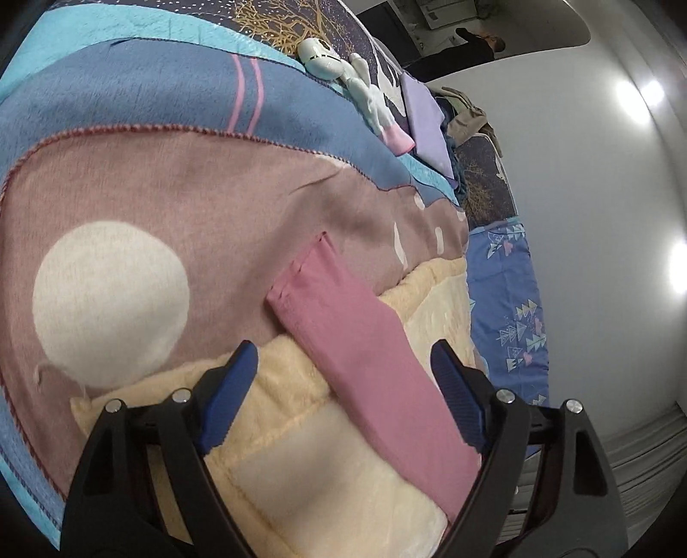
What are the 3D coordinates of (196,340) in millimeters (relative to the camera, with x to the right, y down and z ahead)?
(-64, 30, 101)

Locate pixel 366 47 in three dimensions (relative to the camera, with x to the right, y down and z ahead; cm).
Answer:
(4.2, -41.6, 35.6)

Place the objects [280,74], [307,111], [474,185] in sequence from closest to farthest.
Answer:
1. [280,74]
2. [307,111]
3. [474,185]

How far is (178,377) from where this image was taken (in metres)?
0.088

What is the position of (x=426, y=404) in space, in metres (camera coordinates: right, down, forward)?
(0.091, 0.145, 0.256)

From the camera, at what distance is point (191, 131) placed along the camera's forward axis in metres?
0.097

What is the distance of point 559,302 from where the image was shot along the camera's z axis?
1.086m

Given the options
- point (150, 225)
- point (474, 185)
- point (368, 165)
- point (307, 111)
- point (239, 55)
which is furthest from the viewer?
point (474, 185)

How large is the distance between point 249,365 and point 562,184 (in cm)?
163.8

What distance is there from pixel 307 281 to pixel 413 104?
597 mm

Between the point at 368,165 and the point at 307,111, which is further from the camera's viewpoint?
the point at 368,165

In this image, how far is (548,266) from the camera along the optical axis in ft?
3.641

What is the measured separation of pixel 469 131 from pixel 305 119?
4.201ft

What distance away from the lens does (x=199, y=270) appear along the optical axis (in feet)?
0.342

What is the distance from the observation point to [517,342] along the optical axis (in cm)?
108.5

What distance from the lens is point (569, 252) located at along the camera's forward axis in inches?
41.27

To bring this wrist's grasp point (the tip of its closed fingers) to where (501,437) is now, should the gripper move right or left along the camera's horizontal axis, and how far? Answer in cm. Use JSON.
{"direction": "right", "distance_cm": 4.3}

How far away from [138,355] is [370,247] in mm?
215

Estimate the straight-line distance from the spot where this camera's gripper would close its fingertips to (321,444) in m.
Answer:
0.069

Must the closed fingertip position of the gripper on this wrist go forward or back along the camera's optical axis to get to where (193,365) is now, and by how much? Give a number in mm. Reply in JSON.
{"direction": "back", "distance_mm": 34}

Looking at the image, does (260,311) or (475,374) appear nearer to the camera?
(475,374)

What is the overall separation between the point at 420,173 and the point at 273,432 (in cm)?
56.9

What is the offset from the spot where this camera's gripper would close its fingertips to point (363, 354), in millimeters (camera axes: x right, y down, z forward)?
(14, 25, 56)

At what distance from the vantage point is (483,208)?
1.108 meters

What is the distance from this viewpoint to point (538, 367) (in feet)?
3.518

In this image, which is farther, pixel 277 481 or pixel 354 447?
pixel 354 447

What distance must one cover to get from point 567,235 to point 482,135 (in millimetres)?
712
